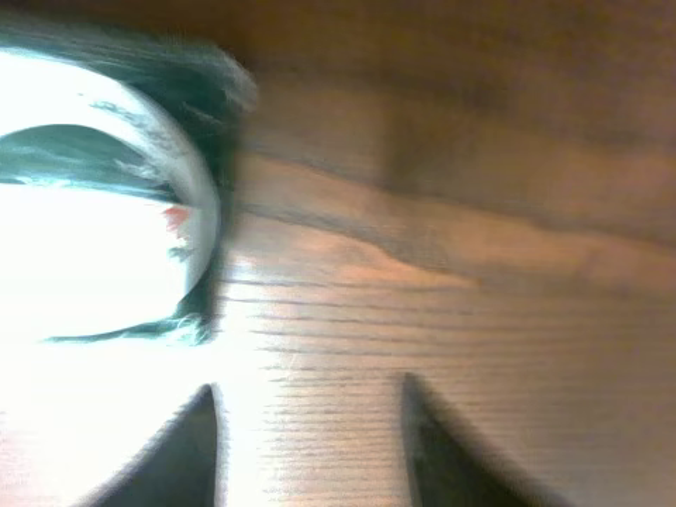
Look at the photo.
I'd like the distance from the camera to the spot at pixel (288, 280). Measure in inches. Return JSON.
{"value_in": 5.0}
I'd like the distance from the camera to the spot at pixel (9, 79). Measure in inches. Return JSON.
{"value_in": 2.8}
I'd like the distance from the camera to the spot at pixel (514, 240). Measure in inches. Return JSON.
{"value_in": 5.5}
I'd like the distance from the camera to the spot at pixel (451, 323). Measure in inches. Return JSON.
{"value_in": 5.8}
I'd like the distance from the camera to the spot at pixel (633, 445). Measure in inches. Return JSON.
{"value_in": 7.7}
